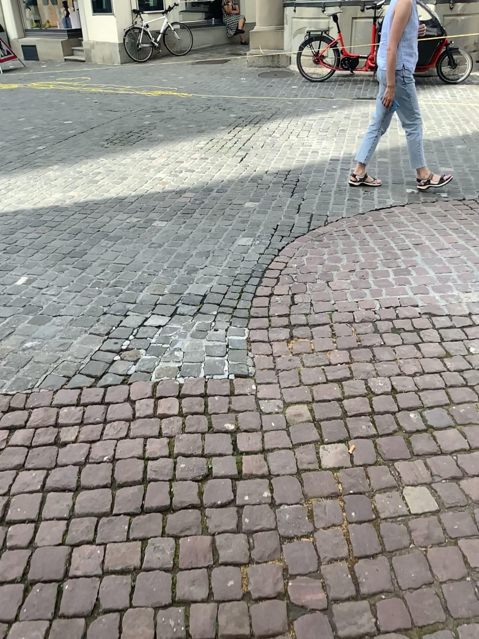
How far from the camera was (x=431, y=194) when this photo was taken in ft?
13.4

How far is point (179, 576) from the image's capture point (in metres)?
1.52

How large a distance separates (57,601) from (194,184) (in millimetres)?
3572

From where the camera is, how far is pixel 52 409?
2168mm

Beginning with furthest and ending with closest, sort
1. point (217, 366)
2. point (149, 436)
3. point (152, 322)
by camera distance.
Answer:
point (152, 322), point (217, 366), point (149, 436)

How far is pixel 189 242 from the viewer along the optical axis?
11.6ft

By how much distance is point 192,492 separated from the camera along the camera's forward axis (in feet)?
5.87

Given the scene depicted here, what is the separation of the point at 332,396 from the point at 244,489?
0.57 metres

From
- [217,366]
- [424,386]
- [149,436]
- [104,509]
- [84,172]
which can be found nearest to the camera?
[104,509]

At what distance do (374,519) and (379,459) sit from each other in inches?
9.8

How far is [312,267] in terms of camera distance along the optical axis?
3162 mm

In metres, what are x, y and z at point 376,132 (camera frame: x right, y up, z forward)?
(1.09, 1.42, 4.19)

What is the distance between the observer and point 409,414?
2031mm

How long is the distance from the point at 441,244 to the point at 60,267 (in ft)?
7.76

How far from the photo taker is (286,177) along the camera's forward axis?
15.0 feet

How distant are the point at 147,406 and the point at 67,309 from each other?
0.96 metres

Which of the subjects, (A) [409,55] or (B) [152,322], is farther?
(A) [409,55]

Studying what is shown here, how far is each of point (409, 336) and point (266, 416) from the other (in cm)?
83

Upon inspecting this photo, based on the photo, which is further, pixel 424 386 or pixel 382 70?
pixel 382 70

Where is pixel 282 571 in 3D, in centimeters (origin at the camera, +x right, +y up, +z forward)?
(13, -75, 153)

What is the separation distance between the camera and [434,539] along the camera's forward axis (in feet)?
5.18

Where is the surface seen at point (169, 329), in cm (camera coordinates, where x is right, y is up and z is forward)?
(-34, -8, 263)
